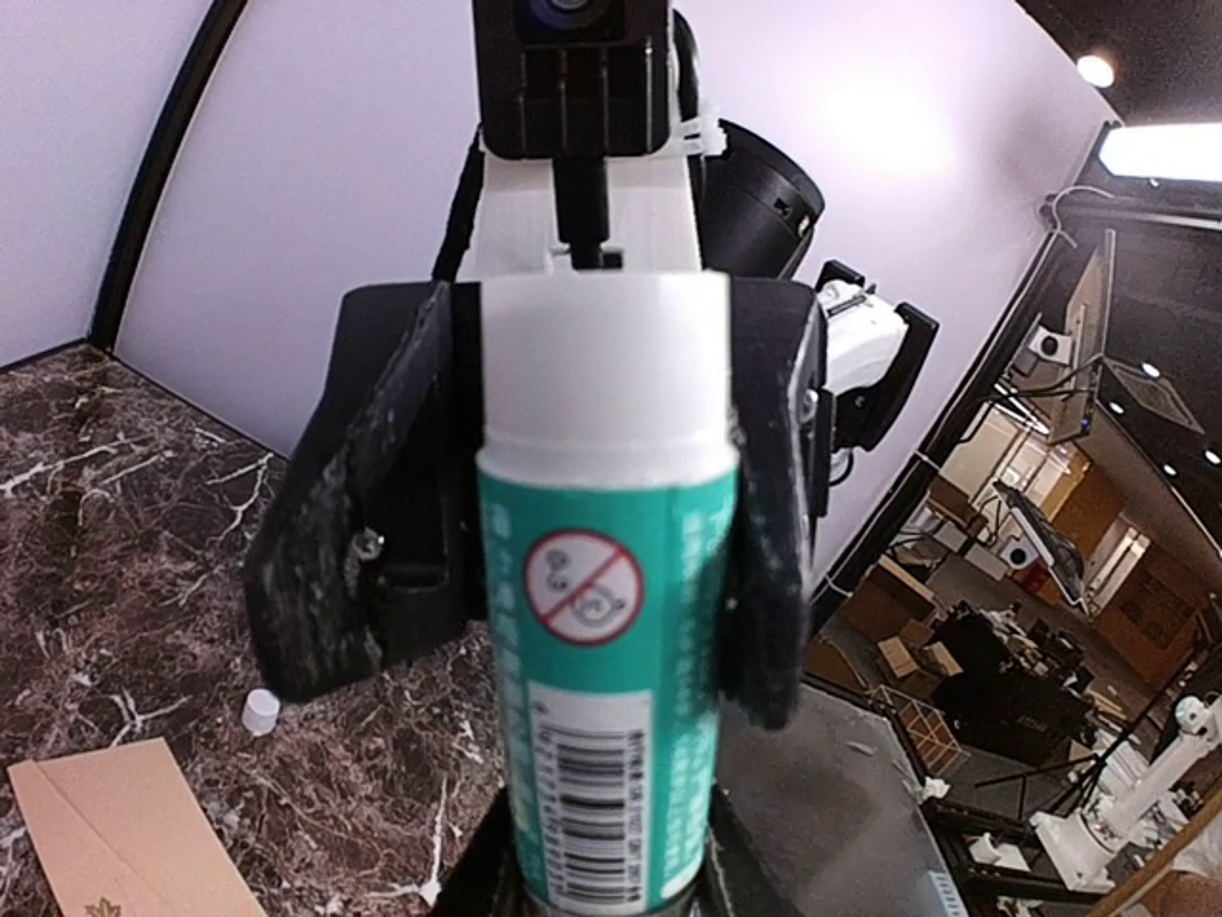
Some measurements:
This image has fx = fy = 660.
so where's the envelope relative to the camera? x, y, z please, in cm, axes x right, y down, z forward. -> (-26.5, 20.7, 25.8)
